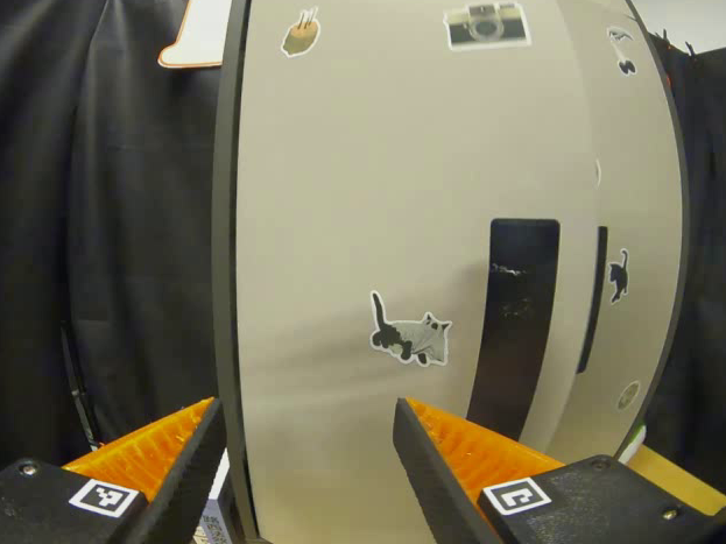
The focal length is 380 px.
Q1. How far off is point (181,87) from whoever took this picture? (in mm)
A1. 566 mm

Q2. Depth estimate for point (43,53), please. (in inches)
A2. 14.0 in

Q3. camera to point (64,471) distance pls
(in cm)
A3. 6.1 cm

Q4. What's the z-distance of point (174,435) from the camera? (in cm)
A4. 10.7 cm

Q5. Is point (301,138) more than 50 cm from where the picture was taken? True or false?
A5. False

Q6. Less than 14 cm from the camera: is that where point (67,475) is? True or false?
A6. True

